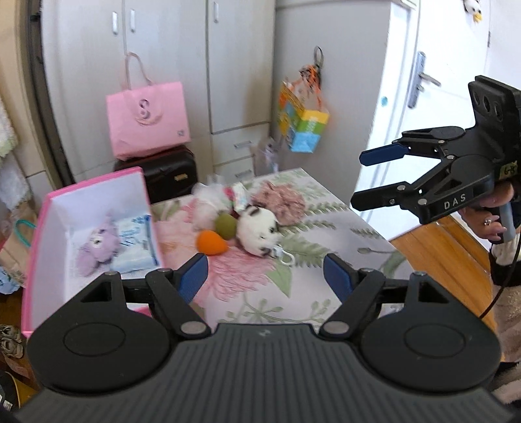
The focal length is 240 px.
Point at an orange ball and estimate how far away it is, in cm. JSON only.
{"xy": [210, 244], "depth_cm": 38.5}
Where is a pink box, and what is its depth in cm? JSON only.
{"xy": [73, 210], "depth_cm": 36.8}
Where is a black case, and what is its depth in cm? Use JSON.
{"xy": [171, 170], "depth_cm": 89.4}
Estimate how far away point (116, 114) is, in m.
0.770
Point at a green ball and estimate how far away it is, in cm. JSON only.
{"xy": [225, 222], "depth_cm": 41.6}
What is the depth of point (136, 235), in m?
0.390
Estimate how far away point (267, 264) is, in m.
0.391
